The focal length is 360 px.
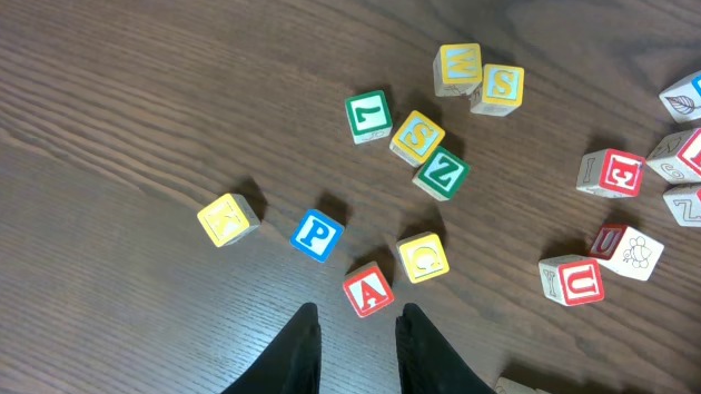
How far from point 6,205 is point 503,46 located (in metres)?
0.442

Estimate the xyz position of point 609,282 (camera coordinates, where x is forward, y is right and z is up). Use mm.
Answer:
(289, 211, -69)

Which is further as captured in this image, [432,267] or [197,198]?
[197,198]

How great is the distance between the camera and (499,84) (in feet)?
0.882

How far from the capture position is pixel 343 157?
30.1 centimetres

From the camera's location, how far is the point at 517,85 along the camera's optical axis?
26.8 centimetres

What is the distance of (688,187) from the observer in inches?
10.80

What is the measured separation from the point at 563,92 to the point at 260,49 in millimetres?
258

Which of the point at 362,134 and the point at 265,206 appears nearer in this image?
the point at 362,134

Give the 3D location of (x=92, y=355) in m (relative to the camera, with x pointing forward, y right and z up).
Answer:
(0.299, -0.213, -0.131)

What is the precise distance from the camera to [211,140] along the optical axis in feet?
1.002

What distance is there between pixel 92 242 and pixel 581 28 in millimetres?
450

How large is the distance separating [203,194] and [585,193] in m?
0.317

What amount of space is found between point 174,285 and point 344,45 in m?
0.246

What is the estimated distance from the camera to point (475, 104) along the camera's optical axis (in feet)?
0.934

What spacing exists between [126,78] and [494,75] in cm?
30.4

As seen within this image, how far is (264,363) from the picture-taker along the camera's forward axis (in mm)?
64

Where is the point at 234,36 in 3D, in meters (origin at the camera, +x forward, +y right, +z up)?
(0.310, -0.100, 0.138)

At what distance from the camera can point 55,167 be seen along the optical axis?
1.011 feet

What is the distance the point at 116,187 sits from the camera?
0.306m

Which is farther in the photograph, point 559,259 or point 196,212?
point 196,212
